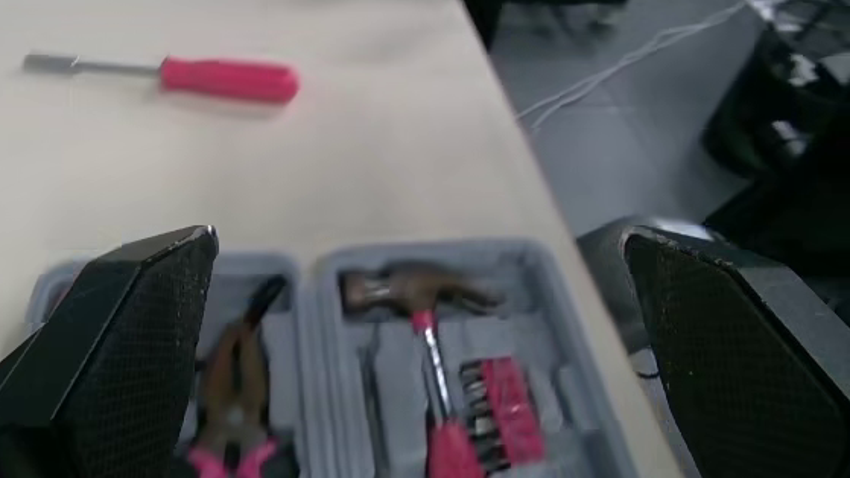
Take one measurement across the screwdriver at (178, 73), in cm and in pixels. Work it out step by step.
Physical size ≈ 18.8 cm
Edges: (25, 58), (299, 85)
Apparent size = √((299 - 25)² + (85 - 58)²) = 275 px
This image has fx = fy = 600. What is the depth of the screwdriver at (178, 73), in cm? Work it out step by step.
Distance = focal length × physical size / apparent size = 600 × 18.8 / 275 = 41.0 cm
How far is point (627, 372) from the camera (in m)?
0.29
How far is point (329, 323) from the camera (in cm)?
27.3
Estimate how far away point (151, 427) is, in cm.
7.3
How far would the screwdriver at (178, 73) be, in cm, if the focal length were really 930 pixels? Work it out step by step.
Distance = focal length × physical size / apparent size = 930 × 18.8 / 275 = 63.6 cm
